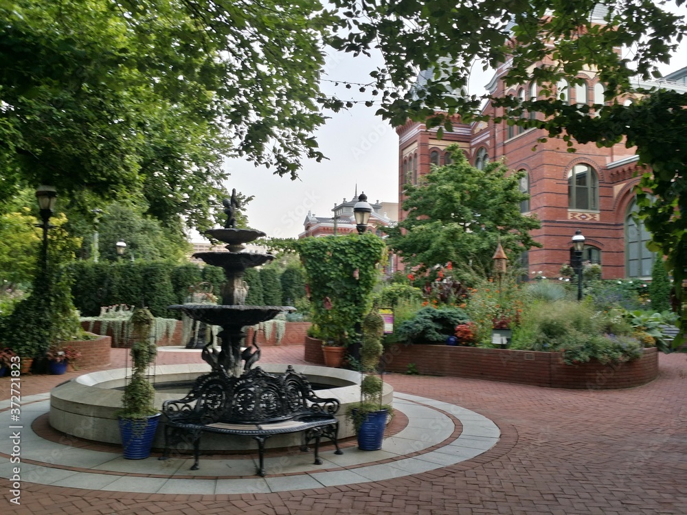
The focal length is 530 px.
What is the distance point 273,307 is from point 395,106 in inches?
115

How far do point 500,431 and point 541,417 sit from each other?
136 centimetres

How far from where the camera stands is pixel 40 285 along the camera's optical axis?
492 inches

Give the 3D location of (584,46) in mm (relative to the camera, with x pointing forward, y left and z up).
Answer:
(6121, -2794, 2452)

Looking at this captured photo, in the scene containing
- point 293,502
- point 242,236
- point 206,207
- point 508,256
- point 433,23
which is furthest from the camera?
point 508,256

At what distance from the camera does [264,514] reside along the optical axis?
14.6 ft

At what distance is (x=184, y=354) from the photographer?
1634 centimetres

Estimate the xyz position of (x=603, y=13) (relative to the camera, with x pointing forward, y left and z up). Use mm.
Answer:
(26812, -13218, 12415)

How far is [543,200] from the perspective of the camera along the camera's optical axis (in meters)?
27.3

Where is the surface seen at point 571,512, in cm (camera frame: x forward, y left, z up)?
(471, -203, -228)

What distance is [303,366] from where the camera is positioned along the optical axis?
995cm

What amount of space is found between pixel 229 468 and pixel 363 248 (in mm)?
8693

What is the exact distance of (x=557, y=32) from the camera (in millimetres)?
6027

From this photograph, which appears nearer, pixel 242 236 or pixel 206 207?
pixel 242 236

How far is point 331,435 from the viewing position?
21.0ft

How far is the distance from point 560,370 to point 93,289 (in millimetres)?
17268

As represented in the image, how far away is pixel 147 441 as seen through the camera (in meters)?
5.88

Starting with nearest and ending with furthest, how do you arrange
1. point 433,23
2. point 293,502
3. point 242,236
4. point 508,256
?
point 293,502 → point 433,23 → point 242,236 → point 508,256

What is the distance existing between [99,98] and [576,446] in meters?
10.7

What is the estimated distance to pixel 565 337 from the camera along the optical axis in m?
12.0

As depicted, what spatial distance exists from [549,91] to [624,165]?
24.6 metres

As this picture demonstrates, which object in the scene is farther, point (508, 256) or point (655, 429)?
point (508, 256)

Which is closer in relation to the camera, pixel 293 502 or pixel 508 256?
pixel 293 502
